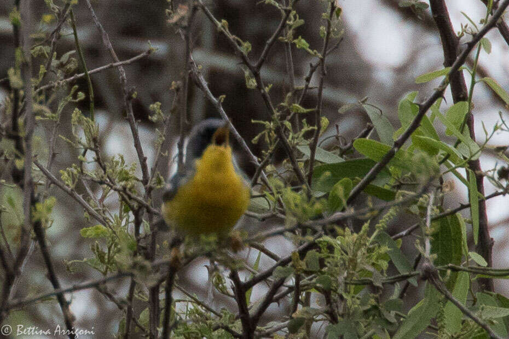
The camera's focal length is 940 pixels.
The green leaf at 342,171 is how far from the camera (m)? Answer in a sentence.
Answer:
I'd estimate 0.422 metres.
